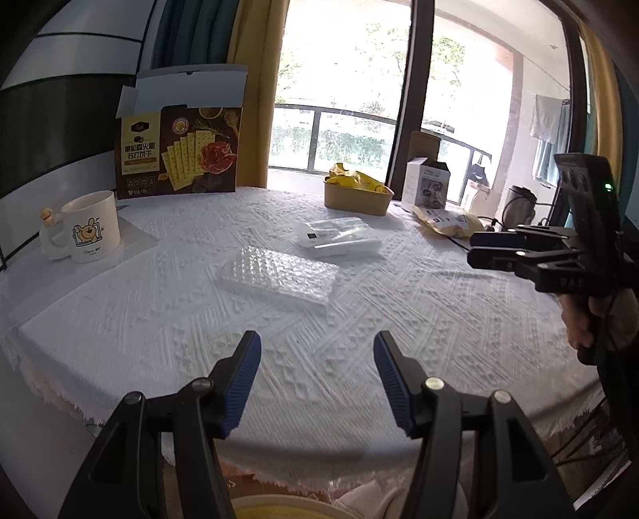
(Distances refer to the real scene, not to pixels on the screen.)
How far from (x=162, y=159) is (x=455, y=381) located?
668 mm

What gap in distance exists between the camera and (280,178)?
6.667 ft

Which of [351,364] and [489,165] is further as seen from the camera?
[489,165]

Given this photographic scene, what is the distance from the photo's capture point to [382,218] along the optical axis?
1.728 feet

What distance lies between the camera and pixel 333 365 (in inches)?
7.51

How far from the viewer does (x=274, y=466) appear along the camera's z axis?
117mm

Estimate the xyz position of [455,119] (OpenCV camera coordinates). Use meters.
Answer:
(1.363, -1.487, 1.746)

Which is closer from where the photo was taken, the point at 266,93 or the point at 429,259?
the point at 429,259

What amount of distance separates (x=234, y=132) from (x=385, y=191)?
1.278 ft

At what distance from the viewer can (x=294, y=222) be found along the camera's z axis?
0.44 meters

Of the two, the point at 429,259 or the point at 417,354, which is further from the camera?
the point at 429,259

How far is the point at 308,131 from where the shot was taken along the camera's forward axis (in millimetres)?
2001

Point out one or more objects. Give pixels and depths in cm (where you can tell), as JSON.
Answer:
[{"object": "white textured cloth", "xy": [160, 319], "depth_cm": 19.8}, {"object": "small white box", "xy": [427, 186], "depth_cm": 52.5}, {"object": "cracker box", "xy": [180, 152], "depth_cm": 46.1}, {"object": "yellow wrapper", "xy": [347, 179], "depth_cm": 51.2}, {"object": "tan mailer bag", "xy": [447, 222], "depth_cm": 46.8}, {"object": "white mug", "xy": [92, 228]}]

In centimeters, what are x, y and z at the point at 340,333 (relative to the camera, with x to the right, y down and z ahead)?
(2.3, 5.7, 22.2)

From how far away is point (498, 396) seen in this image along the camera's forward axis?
6.1 centimetres

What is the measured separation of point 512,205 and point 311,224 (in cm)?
54.5

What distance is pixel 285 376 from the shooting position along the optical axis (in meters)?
0.18

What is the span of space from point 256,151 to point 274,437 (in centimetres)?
65.6
